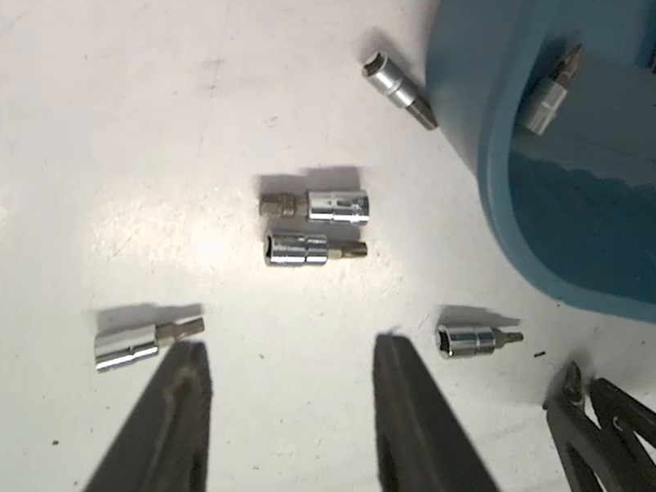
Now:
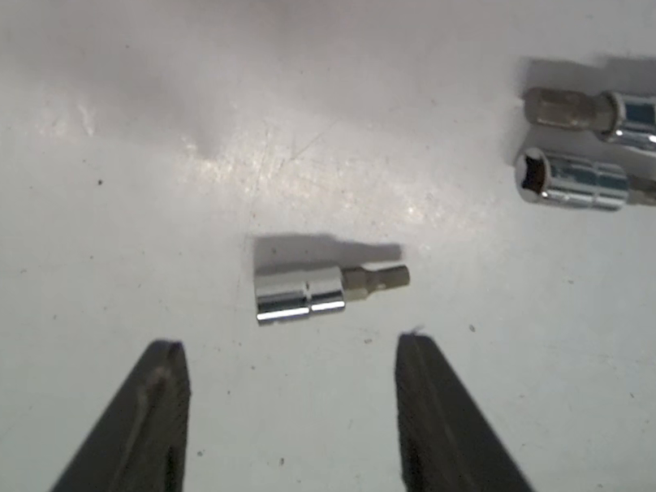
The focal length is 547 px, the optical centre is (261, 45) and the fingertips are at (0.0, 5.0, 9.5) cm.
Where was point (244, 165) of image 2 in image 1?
[82, 263]
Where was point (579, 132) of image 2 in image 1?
[293, 217]
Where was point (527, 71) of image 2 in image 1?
[258, 182]
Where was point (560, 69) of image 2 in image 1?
[279, 179]
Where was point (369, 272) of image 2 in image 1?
[176, 325]
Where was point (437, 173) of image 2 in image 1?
[213, 253]
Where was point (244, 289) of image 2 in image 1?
[89, 349]
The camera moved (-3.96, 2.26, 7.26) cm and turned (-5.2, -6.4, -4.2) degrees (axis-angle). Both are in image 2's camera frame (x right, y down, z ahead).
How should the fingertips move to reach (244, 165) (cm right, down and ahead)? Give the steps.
Match in image 1: (82, 263)
Lens distortion: small
With the camera's turn undone = (82, 263) rotated by (5.2, 6.4, 4.2) degrees = (139, 191)
Parallax in x = 139 - 244 = -105 px
Pixels from centre = 139 - 261 = -122 px
Depth = (focal length × move right - pixels from centre × move ahead) / parallax = (547 × (-3.96) - (-122) × 7.26) / (-105) = (-2166.12 - (-885.72)) / (-105) = -1280.4 / (-105) = 12.2 cm
Right of the camera ≈ -0.4 cm
Down from the camera ≈ 2.5 cm
From the fingertips = (right, down, depth) - fingertips = (-0.4, 2.5, 12.2) - (0.0, 5.0, 9.5) = (-0.4, -2.5, 2.7) cm
Between the fingers? no
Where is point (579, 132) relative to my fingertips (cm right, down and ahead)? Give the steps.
Match in image 1: (293, 217)
Lens distortion: small
With the camera's turn undone = (293, 217) rotated by (5.2, 6.4, 4.2) degrees = (343, 170)
Parallax in x = 343 - 579 = -236 px
Pixels from centre = 343 - 261 = 82 px
Depth = (focal length × move right - pixels from centre × move ahead) / parallax = (547 × (-3.96) - 82 × 7.26) / (-236) = (-2166.12 - 595.32) / (-236) = -2761.44 / (-236) = 11.7 cm
Right of the camera = (x - centre x) × depth / focal length = (579 - 261) × 11.7 / 547 = 6.8 cm
Down from the camera = (y - centre y) × depth / focal length = (132 - 45) × 11.7 / 547 = 1.9 cm
From the fingertips = (right, down, depth) - fingertips = (6.8, 1.9, 11.7) - (0.0, 5.0, 9.5) = (6.8, -3.1, 2.2) cm
Between the fingers? no
